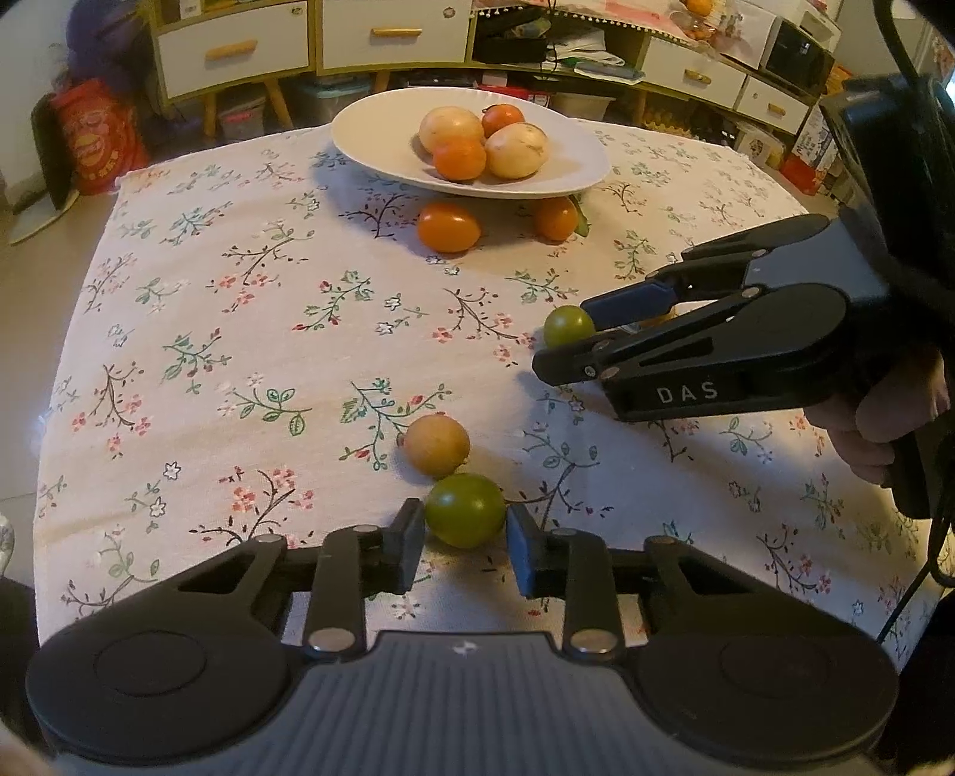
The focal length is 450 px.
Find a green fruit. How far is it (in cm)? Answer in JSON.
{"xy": [465, 505], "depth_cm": 15.3}
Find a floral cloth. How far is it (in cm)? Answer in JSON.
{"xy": [263, 324], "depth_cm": 21.3}
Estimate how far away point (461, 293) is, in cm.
24.1
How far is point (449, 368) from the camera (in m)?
0.211
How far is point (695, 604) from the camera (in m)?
0.064
